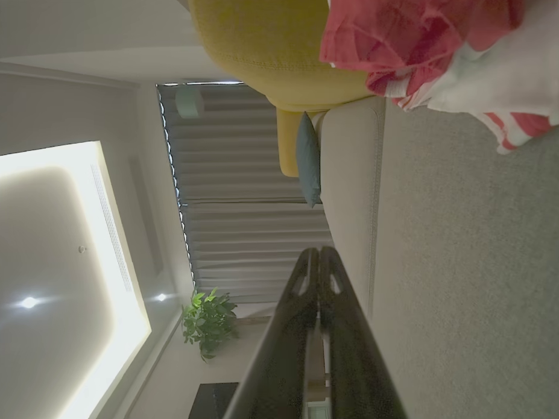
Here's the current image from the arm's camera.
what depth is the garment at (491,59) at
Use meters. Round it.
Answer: 0.15 meters from the camera.
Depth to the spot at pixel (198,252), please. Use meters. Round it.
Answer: The camera is 4.34 meters from the spot at pixel (198,252).
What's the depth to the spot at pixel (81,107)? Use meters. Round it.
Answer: Approximately 2.92 meters.
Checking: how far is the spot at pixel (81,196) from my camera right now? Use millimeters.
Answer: Roughly 2982 millimeters.
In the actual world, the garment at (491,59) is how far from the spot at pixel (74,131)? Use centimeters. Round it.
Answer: About 332 centimeters.
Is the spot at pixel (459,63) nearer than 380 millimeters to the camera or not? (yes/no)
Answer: yes
